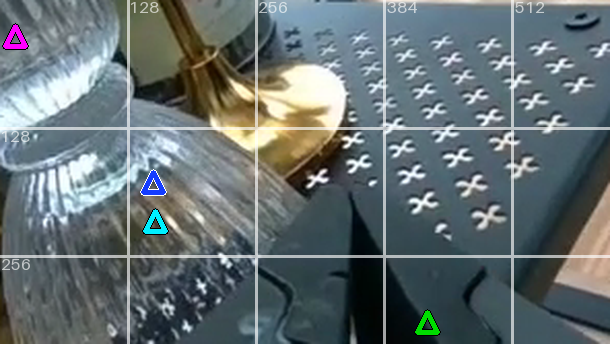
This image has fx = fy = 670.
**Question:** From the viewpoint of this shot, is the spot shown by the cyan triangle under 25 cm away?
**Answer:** Yes

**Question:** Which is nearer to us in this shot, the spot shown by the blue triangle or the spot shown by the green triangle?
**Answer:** The spot shown by the green triangle

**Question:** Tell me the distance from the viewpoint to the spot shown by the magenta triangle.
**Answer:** 11.8 cm

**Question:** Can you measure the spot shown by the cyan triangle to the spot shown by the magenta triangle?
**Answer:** 4.4 cm

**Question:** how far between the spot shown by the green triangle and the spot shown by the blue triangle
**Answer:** 8.0 cm

